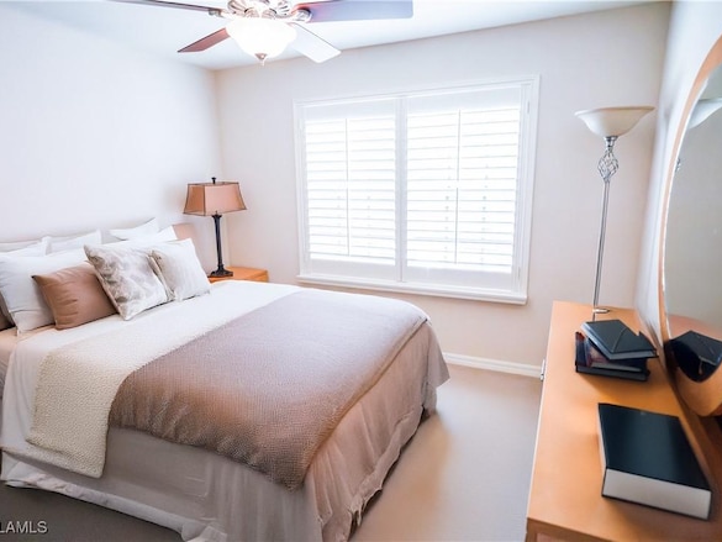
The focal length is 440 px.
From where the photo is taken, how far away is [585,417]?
4.31 feet

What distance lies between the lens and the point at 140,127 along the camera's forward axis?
334cm

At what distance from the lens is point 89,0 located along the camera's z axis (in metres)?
2.44

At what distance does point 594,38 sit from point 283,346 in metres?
2.62

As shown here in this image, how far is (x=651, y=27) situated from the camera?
259 centimetres

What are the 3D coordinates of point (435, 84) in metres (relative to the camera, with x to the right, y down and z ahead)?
(0.53, -1.34, 3.16)

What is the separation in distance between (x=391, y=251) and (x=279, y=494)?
2.33 m

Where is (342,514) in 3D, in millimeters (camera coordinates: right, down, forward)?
(-68, 889, 1610)

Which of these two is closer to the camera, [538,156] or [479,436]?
[479,436]

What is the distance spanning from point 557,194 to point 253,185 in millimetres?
2523

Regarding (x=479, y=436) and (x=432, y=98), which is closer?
(x=479, y=436)

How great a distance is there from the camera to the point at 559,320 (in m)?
2.19

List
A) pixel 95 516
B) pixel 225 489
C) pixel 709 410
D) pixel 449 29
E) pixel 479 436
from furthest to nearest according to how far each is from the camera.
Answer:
pixel 449 29, pixel 479 436, pixel 95 516, pixel 225 489, pixel 709 410

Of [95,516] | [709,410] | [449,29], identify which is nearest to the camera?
[709,410]

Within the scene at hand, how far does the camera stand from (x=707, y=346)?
1.15 metres

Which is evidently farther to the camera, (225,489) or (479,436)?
(479,436)

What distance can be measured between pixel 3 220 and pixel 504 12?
3248mm

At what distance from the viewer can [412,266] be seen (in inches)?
139

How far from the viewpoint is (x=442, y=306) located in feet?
11.4

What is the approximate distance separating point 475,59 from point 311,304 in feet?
6.61

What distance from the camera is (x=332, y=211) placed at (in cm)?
370

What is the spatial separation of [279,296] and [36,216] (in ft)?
5.24

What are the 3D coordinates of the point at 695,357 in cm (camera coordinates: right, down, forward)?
(93, 24, 124)
